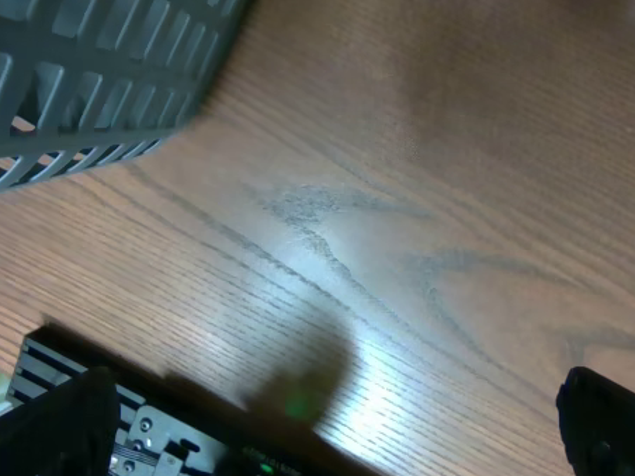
The camera is separated from the surface at <387, 221> by 12.0 inches.
In the depth comparison of the surface at <363, 381> and the surface at <99, 16>, the closer one is the surface at <99, 16>.
The Euclidean distance from the surface at <488, 416> to the surface at <387, 221> measures 6.2 inches.
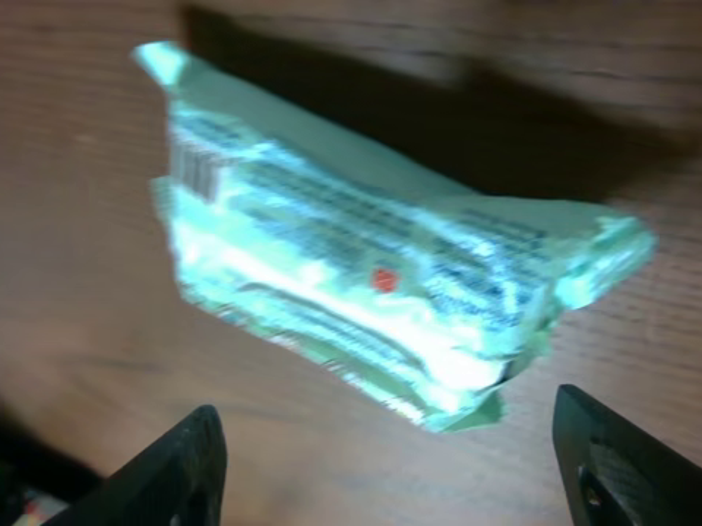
The camera is separated from the surface at <196, 466> by 3.3 inches.
In the depth comparison of the surface at <458, 250> and the surface at <299, 437>, the closer one is the surface at <458, 250>.
The Euclidean distance from the surface at <299, 437> to the surface at <458, 250> measures 6.8 inches.
